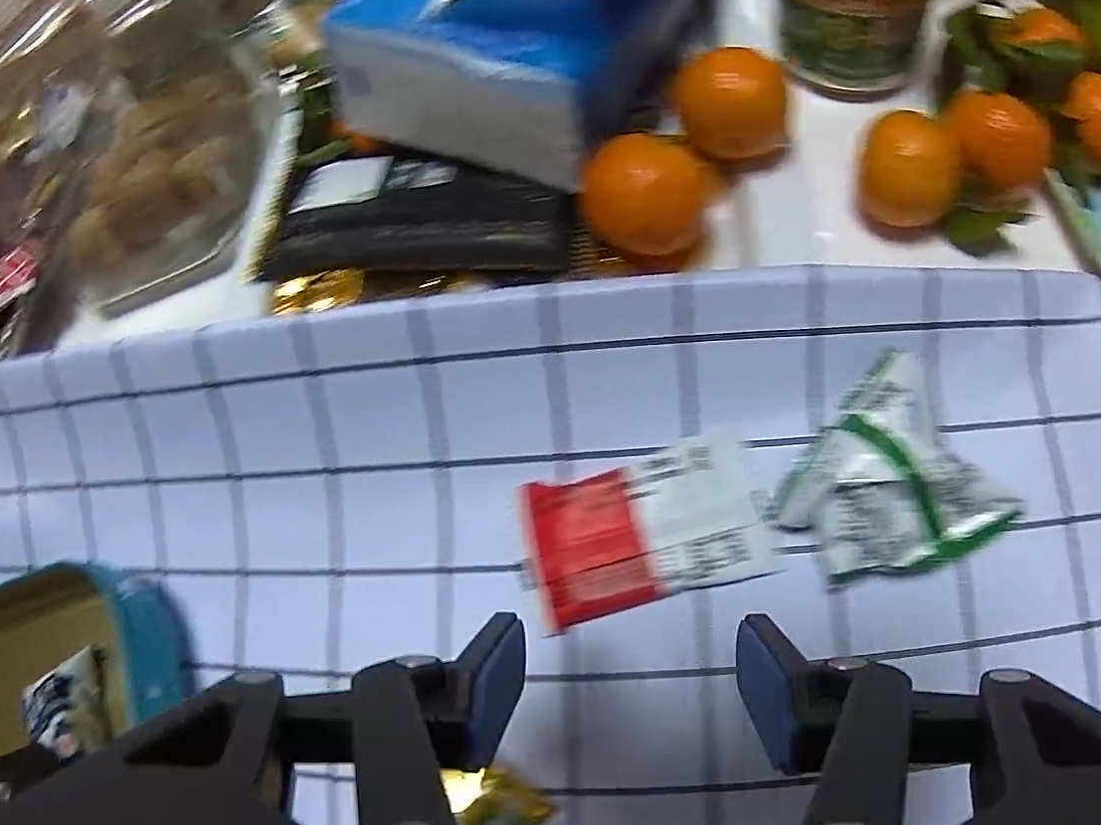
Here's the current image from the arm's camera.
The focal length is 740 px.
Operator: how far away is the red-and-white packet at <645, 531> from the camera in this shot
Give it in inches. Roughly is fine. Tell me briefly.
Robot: That's 9 inches.
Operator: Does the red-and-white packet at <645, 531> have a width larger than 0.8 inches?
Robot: Yes
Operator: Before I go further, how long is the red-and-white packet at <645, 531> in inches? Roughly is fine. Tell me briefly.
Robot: Around 3 inches, longest side.
